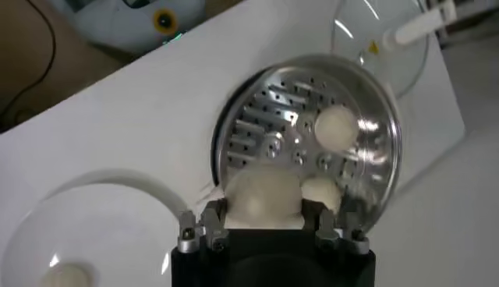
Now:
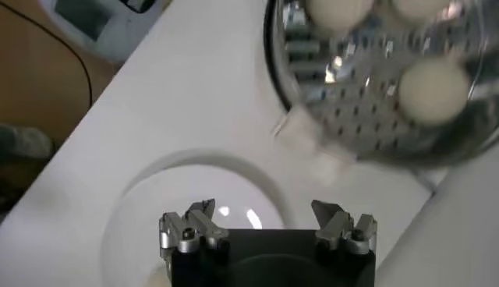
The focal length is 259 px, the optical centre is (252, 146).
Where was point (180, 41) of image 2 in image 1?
[154, 81]
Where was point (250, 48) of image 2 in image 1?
[210, 107]
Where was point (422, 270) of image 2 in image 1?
out of view
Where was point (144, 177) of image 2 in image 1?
[78, 183]
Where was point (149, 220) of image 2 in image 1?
[68, 222]
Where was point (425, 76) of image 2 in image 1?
[314, 190]
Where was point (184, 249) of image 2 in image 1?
on the gripper
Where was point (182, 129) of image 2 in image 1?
[129, 152]
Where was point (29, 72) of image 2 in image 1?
out of view
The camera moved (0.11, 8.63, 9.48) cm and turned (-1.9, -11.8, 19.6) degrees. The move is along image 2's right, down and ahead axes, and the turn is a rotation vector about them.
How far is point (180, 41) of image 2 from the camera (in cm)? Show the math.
Match in image 1: (154, 81)
Lens distortion: small
Corrected for the turn = (154, 81) rotated by (1.9, 11.8, -19.6) degrees = (194, 102)
Shift in y = 102 - 41 = 61 px
Pixels from centre = 102 - 146 = -44 px
Depth = (focal length × move down - pixels from centre × move ahead) / shift = (259 × 8.63 - (-44) × 9.48) / 61 = (2235.17 - (-417.12)) / 61 = 2652.29 / 61 = 43.5 cm
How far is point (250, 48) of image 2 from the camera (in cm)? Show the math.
Match in image 1: (210, 107)
Lens distortion: small
Corrected for the turn = (210, 107) rotated by (1.9, 11.8, -19.6) degrees = (251, 106)
Shift in y = 106 - 48 = 58 px
Pixels from centre = 106 - 146 = -40 px
Depth = (focal length × move down - pixels from centre × move ahead) / shift = (259 × 8.63 - (-40) × 9.48) / 58 = (2235.17 - (-379.2)) / 58 = 2614.37 / 58 = 45.1 cm
